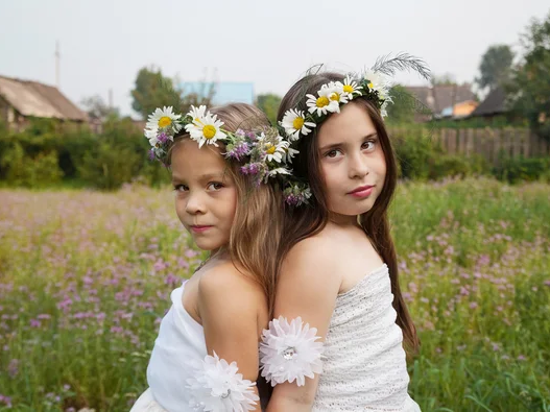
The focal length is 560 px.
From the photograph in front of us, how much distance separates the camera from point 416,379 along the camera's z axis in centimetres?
261

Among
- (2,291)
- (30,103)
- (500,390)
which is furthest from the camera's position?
(30,103)

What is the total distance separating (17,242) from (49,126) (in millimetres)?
13119

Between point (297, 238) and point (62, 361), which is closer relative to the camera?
point (297, 238)

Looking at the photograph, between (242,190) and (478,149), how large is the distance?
44.8 ft

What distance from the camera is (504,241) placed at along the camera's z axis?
525 centimetres

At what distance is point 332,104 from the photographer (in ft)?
5.12

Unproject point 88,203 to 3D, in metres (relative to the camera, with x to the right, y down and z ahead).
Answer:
(-2.81, -0.03, 8.41)

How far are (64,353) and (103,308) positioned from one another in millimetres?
723

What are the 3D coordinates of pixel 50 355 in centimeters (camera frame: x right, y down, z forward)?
(-119, 79, 297)

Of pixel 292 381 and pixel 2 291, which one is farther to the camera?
pixel 2 291

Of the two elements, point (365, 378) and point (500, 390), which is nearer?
point (365, 378)

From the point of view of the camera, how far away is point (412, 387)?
8.57 feet

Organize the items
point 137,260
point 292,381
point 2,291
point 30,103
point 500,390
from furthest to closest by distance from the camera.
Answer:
point 30,103, point 137,260, point 2,291, point 500,390, point 292,381

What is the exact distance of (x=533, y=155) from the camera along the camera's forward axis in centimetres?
1376

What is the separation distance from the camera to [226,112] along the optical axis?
1659 millimetres

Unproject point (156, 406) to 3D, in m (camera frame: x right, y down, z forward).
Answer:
(-0.37, 0.63, 1.75)

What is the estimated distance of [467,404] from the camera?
2.54 meters

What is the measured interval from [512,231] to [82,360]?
445cm

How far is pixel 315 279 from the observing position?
148 cm

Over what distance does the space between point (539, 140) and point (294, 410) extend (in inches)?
566

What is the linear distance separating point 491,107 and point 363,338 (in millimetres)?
30324

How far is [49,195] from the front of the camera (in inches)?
398
